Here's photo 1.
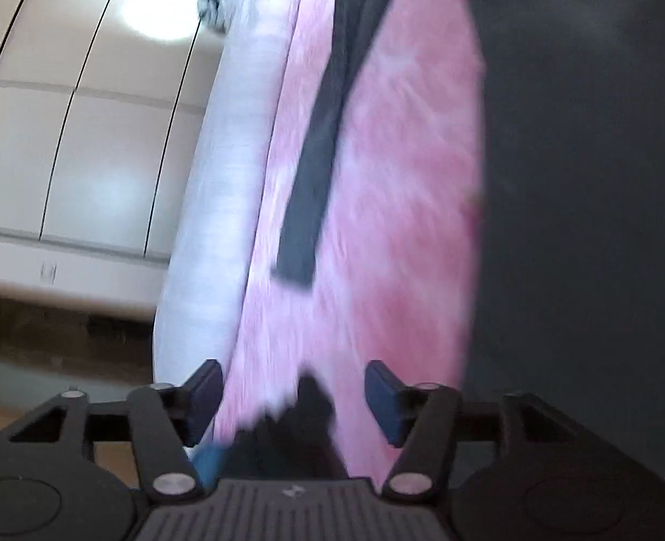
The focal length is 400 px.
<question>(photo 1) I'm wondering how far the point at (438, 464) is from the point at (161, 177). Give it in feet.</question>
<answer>approx 8.0 feet</answer>
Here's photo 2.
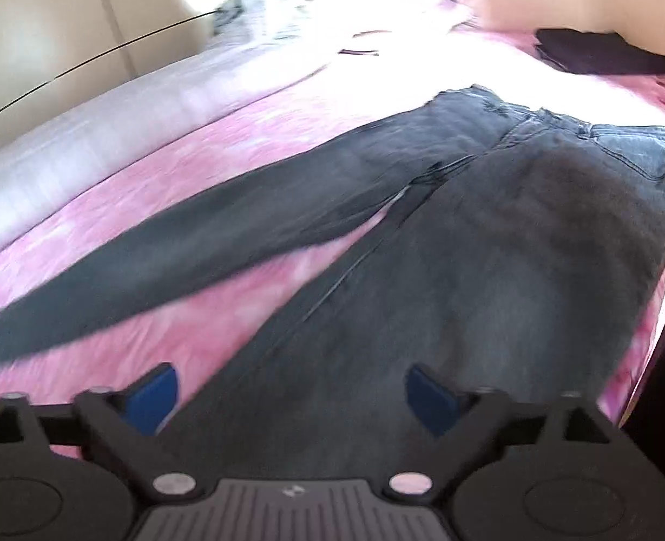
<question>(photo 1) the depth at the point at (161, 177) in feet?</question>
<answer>The depth is 7.2 feet.</answer>
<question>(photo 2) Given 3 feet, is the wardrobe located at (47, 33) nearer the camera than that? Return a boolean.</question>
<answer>False</answer>
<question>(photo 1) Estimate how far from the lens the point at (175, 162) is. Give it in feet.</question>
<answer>Estimated at 7.2 feet.</answer>
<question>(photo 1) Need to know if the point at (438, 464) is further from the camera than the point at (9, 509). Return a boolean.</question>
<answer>True</answer>
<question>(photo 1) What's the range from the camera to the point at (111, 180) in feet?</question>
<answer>Close to 6.8 feet.</answer>
